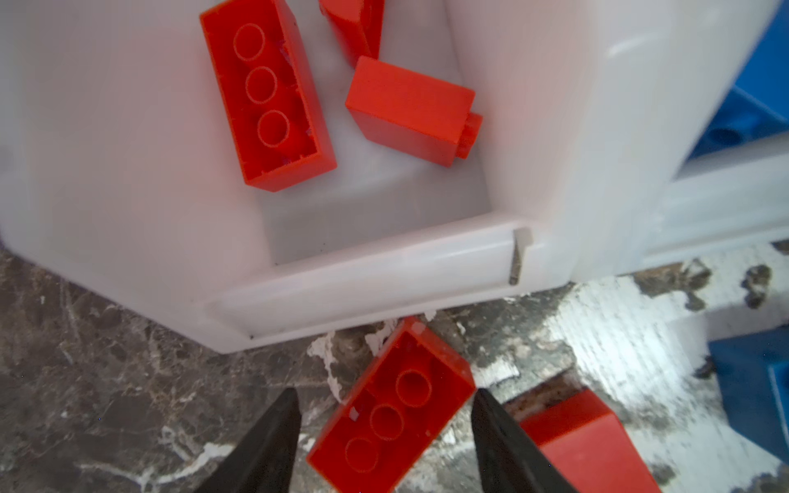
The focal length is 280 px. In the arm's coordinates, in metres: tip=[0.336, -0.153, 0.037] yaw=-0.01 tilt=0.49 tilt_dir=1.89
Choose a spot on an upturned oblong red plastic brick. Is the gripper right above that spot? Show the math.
Upturned oblong red plastic brick: pixel (391, 420)
Spot straight below the gripper: (386, 392)
Gap right in the image ≈ 0.002 m
Gap up in the image ≈ -0.011 m
Image right, in the arm's axes = (cos(yaw), sin(yaw)) = (cos(-0.01), sin(-0.01)) = (1.000, -0.010)
Image up, in the arm's axes = (-sin(yaw), cos(yaw)) = (0.010, 1.000)
Move = gap right × image right + gap up × image up = 0.002 × (1.000, -0.010) + (-0.011) × (0.010, 1.000) = (0.002, -0.011) m
Goal = tip + move = (0.336, -0.153) + (0.002, -0.011) = (0.338, -0.164) m
Length of the move = √(0.002² + (-0.011)²) = 0.011 m
Lined up (within 0.02 m)? 0.011 < 0.02, so yes
